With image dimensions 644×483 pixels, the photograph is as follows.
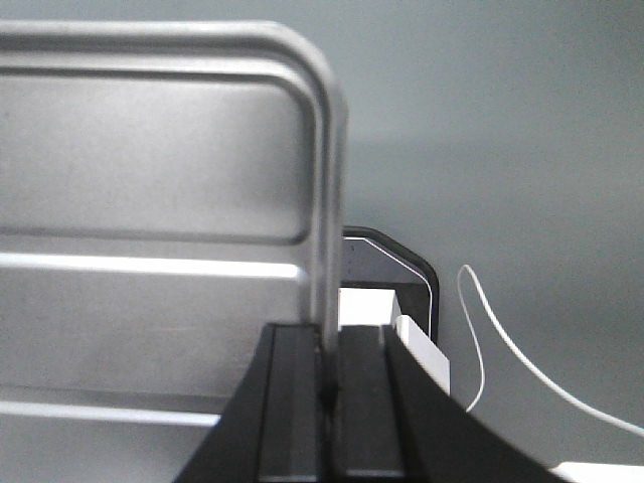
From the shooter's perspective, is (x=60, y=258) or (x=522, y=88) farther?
(x=522, y=88)

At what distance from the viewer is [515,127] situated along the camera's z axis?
897mm

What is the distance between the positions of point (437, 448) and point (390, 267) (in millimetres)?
908

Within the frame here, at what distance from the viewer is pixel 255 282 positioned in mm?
135

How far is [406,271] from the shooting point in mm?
983

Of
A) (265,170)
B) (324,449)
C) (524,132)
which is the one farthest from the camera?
(524,132)

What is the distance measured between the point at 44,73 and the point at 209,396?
0.322ft

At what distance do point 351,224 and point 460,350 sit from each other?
37.3cm

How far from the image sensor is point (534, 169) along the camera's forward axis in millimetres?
894

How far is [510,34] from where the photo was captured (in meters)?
0.905

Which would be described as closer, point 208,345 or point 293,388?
point 293,388

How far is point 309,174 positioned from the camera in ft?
0.410

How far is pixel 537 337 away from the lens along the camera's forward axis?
104.0 centimetres

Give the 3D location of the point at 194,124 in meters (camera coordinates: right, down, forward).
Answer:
(-0.031, -0.025, 0.125)

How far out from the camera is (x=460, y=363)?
1117 millimetres

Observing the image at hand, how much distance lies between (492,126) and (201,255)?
0.859 meters

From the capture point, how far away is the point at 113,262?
0.139 metres

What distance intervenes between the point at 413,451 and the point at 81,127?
0.110 m

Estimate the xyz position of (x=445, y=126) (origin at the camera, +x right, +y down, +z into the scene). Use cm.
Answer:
(22.9, -17.8, 90.7)

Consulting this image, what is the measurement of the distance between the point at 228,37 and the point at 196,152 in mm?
30

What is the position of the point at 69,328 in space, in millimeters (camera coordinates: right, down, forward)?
(-72, 30, 145)

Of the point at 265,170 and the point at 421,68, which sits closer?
the point at 265,170

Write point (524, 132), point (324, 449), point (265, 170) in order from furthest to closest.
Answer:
1. point (524, 132)
2. point (265, 170)
3. point (324, 449)
